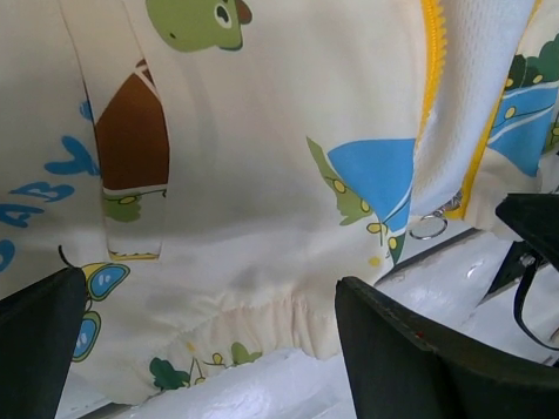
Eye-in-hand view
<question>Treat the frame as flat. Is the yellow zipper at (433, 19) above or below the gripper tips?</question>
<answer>Above.</answer>
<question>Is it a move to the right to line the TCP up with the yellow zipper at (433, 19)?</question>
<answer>Yes.</answer>
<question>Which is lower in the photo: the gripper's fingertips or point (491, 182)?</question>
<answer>The gripper's fingertips.</answer>
